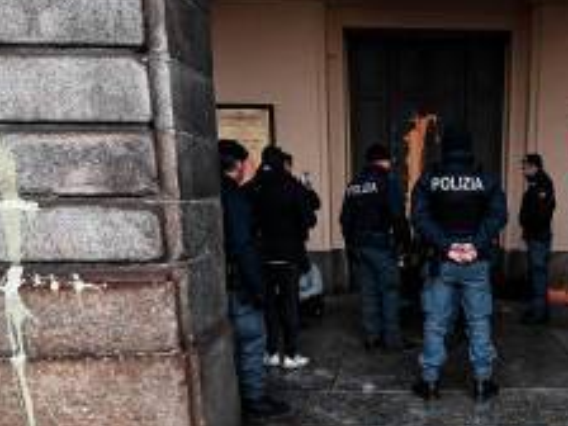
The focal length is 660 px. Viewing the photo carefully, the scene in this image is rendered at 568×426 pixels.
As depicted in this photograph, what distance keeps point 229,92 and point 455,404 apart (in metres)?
6.14

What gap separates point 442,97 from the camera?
972 cm

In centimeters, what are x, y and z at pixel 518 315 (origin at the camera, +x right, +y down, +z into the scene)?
(296, 128, 780)

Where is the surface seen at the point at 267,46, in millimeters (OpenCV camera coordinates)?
(-94, -2158, 9645)

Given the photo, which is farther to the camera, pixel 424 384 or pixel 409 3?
pixel 409 3

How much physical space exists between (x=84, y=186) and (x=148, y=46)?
0.80 metres

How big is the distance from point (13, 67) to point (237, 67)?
600cm

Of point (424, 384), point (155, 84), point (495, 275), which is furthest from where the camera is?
point (495, 275)

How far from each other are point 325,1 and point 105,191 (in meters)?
6.61

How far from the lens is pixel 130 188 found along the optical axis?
386 centimetres

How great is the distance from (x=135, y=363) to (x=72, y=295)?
1.62ft

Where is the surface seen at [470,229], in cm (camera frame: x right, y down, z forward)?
(147, 13, 502)

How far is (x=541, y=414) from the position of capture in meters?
4.44

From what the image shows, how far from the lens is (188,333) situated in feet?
12.6

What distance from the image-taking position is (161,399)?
12.4 feet

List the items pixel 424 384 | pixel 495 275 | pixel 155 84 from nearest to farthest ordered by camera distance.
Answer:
1. pixel 155 84
2. pixel 424 384
3. pixel 495 275

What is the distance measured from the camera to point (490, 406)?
15.4 ft

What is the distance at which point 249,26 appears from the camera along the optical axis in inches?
381

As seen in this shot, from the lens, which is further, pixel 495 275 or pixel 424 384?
pixel 495 275

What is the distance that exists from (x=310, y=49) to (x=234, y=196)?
4978 millimetres

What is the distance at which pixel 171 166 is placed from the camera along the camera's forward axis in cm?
383

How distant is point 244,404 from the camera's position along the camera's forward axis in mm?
5120
